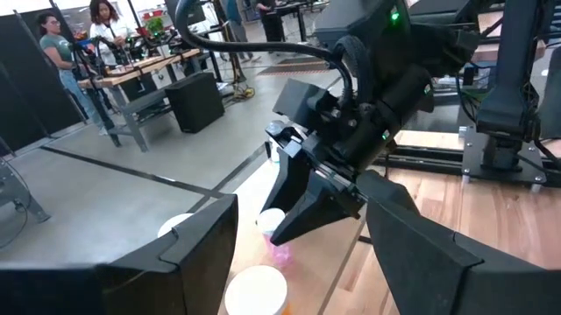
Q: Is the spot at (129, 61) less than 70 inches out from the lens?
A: No
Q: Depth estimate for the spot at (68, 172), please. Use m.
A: I'd estimate 3.172 metres.
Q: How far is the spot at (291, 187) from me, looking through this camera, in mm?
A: The camera is 295 millimetres from the spot at (291, 187).
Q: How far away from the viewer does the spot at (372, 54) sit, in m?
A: It's 0.213 metres away.
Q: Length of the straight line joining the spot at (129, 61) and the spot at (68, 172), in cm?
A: About 146.7 centimetres.
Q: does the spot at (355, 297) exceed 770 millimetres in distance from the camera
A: No
